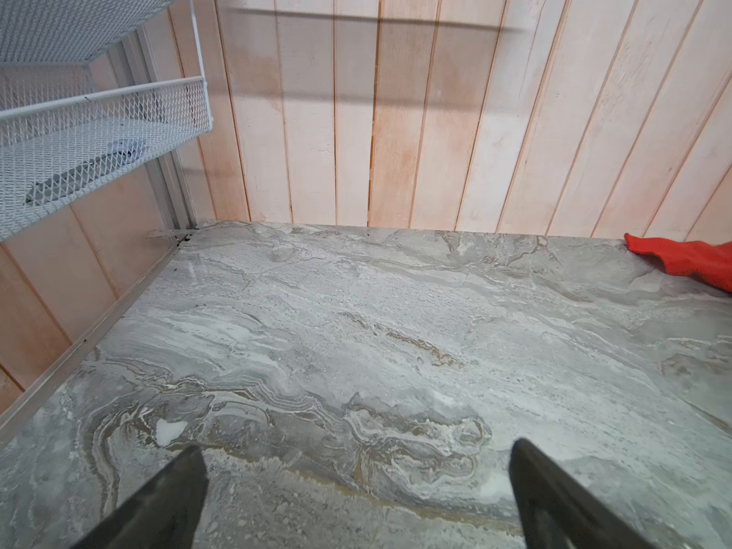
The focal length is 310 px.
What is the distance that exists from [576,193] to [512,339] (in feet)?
0.94

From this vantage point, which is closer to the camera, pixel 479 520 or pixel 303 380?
pixel 479 520

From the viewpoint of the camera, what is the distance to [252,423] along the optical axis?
214 mm

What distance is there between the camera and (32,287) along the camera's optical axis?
276mm

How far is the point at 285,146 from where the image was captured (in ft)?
1.40

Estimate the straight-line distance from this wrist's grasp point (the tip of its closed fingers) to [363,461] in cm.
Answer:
12.1

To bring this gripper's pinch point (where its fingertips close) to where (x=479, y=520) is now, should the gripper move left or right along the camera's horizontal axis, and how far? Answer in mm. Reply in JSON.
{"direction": "right", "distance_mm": 69}

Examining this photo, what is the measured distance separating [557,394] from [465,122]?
0.32 metres

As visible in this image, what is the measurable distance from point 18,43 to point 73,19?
0.04 meters

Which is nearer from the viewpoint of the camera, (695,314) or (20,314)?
(20,314)

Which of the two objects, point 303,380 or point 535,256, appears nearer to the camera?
point 303,380

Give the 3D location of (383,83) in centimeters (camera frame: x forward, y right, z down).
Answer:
(38.9, 2.1, -22.0)

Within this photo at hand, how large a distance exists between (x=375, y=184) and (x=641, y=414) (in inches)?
14.30

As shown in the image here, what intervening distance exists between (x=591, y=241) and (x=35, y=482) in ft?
1.99

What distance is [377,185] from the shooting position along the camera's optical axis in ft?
1.48

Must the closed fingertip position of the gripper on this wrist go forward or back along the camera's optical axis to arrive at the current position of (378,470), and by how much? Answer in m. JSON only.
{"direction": "forward", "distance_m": 0.102}

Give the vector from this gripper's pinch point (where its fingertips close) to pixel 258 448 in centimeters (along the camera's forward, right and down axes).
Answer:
(10.8, -6.8, 5.5)

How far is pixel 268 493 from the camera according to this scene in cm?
18.1

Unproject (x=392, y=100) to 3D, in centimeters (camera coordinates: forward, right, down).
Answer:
(39.8, 3.3, -20.5)

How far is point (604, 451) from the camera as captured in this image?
212 mm

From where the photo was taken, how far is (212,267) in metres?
0.36

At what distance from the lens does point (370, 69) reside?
381 mm

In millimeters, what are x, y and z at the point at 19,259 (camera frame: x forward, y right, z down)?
(265, -309, -13)

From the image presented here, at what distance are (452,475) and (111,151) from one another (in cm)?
32.6

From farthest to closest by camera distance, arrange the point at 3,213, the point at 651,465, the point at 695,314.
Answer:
the point at 695,314
the point at 651,465
the point at 3,213

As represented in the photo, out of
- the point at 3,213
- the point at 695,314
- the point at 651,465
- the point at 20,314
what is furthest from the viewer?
the point at 695,314

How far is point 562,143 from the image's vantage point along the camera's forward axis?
1.382 feet
